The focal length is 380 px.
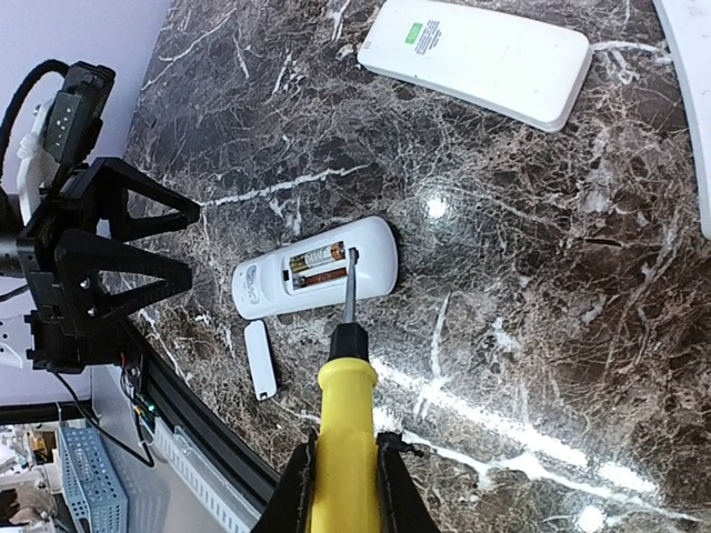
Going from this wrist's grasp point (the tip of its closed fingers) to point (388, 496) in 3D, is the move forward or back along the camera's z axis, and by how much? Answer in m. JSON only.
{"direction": "back", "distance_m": 0.026}

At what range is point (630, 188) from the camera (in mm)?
138

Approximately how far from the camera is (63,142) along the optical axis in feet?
0.498

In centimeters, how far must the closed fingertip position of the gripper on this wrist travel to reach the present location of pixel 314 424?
16.9

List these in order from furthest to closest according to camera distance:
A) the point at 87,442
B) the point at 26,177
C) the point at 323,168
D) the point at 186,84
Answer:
the point at 87,442, the point at 186,84, the point at 323,168, the point at 26,177

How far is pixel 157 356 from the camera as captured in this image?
41.8 centimetres

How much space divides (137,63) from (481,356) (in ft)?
2.322

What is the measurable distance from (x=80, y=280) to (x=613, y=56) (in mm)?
300

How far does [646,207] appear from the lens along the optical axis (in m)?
0.133

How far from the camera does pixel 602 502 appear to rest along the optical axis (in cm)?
13.1

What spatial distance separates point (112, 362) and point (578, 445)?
547 millimetres

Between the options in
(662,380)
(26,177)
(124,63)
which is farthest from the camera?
(124,63)

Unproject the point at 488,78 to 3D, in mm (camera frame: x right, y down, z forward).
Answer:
(73, -95, 167)

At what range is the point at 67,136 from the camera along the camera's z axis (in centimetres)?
15.0

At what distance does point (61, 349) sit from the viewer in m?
0.387

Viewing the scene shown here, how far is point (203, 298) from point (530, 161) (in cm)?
30.2

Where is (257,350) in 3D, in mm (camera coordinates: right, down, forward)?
(-68, 64, 286)

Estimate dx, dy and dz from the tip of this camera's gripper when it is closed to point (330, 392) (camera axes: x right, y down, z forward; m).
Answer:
(-0.005, -0.015, 0.015)

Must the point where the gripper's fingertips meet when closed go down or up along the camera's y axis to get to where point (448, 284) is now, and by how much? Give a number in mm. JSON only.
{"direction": "up", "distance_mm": 43}

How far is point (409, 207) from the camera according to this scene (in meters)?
0.214

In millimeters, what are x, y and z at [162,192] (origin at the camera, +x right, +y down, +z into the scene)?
(-125, -51, 238)

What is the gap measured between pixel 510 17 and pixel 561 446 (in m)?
0.220

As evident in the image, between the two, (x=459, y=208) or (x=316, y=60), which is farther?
(x=316, y=60)

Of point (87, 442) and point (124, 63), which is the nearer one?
point (124, 63)

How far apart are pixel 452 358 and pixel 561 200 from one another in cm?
9.8

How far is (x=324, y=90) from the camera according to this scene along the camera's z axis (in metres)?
0.262

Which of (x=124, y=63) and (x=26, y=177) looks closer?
(x=26, y=177)
